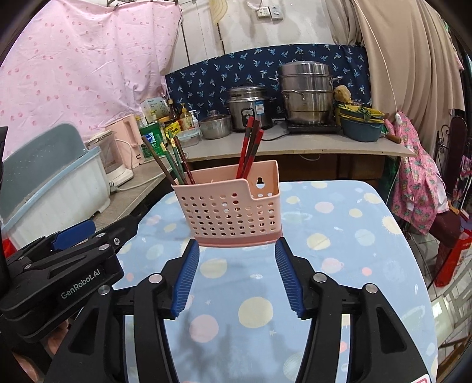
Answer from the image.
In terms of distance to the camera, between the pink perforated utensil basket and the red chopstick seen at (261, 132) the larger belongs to the pink perforated utensil basket.
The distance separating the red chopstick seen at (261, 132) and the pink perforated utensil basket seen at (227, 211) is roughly 14.7 cm.
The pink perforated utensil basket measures 17.7 cm across.
